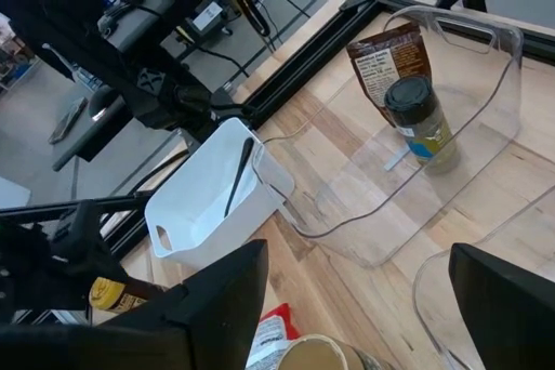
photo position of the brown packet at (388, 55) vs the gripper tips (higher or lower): higher
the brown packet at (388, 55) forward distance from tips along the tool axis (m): 0.30
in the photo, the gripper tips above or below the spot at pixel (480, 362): above
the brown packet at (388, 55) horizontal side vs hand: right
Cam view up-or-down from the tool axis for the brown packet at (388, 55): up
